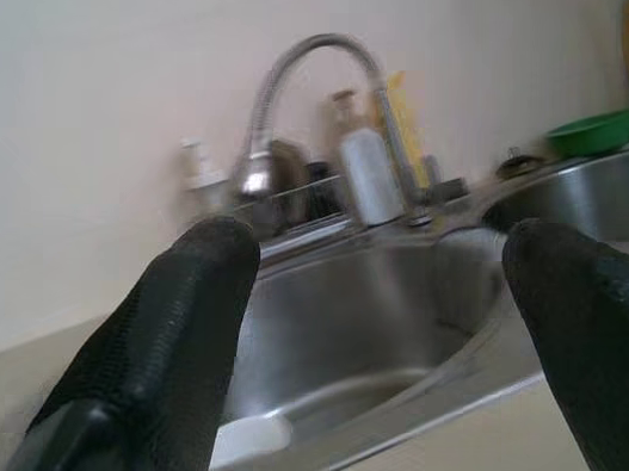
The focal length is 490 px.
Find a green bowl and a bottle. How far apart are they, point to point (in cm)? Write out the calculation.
Green bowl: at (602, 134), depth ≈ 67.9 cm
Bottle: at (365, 161), depth ≈ 64.9 cm
Difference in the image plane ≈ 33.7 cm
Depth difference = 67.9 - 64.9 = 3.0 cm
Straight-line distance = sqrt(difference in the image plane^2 + depth difference^2) = sqrt(33.7^2 + 3.0^2) = 33.8 cm
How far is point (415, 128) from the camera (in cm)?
73.3
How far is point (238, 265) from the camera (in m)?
0.092
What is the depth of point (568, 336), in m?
0.077
